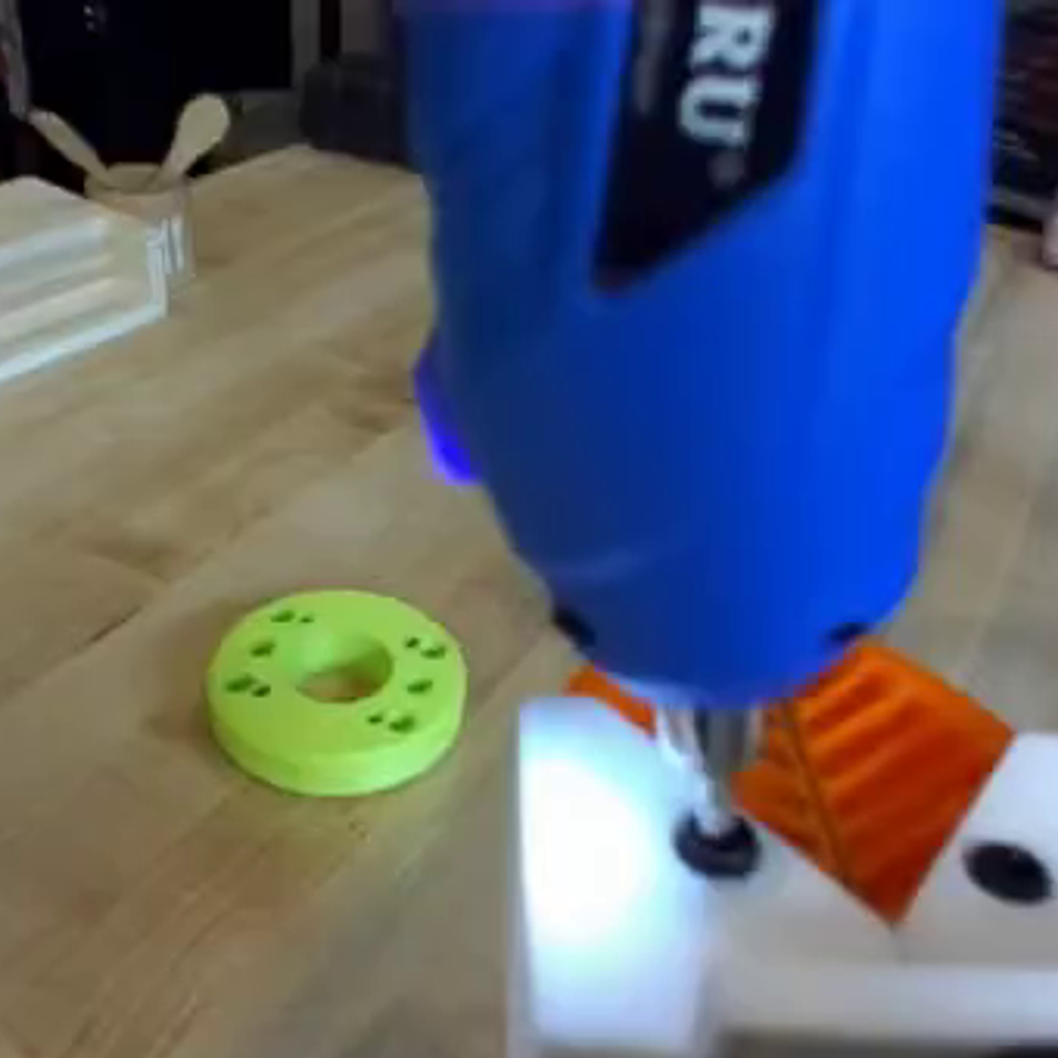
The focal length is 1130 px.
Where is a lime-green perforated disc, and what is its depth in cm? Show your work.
Pixel: (334, 673)
Edge pixels: (206, 693), (465, 693)
Size in the image = 465 - 206 = 259 px
True size: about 8.8 cm
Depth = focal length * true size / size in the image = 1130 * 8.8 / 259 = 38.4 cm
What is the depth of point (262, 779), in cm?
37.7
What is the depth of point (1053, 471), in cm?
58.7
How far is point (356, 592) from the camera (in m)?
0.431
